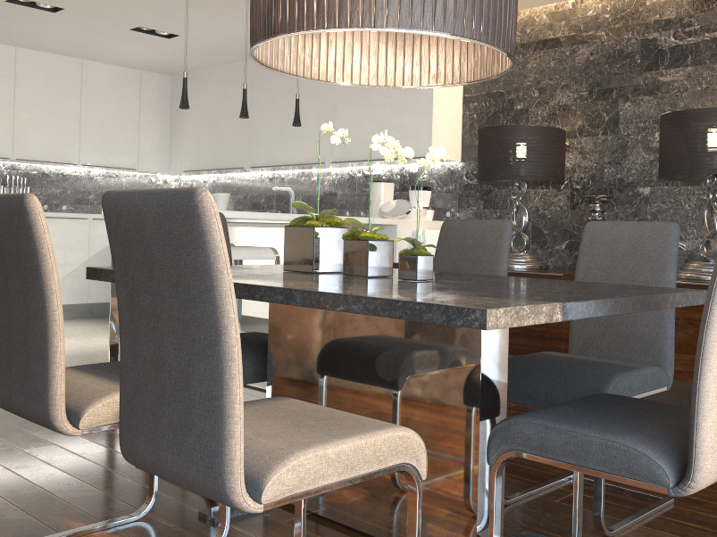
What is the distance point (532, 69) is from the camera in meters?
5.56

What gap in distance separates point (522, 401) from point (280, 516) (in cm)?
84

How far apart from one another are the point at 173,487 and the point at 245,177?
5512mm

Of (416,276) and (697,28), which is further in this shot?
(697,28)

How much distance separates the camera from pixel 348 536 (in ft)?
7.72

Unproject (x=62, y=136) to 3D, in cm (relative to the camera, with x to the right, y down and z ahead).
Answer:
(-280, -127, 764)

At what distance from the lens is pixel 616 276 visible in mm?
2756

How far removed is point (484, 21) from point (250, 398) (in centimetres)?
272

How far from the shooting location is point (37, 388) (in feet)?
6.30

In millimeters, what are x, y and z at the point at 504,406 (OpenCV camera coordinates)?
(394, 371, 2110)

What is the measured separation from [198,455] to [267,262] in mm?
5261

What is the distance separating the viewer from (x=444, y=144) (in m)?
5.89

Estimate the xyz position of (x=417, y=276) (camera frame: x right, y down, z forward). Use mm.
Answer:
(168, 21, 2232)

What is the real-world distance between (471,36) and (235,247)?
240 cm

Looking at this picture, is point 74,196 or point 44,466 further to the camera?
point 74,196

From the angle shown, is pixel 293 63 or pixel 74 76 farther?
pixel 74 76

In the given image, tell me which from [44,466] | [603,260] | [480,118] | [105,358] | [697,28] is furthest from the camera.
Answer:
[480,118]

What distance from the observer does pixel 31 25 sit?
6479 mm

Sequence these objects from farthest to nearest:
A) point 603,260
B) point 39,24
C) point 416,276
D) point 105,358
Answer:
point 39,24 > point 105,358 > point 603,260 > point 416,276

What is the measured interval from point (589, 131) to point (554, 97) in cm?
39

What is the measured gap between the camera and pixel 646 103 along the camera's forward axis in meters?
4.93

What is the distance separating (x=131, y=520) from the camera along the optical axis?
246 cm

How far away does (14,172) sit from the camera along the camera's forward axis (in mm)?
7684
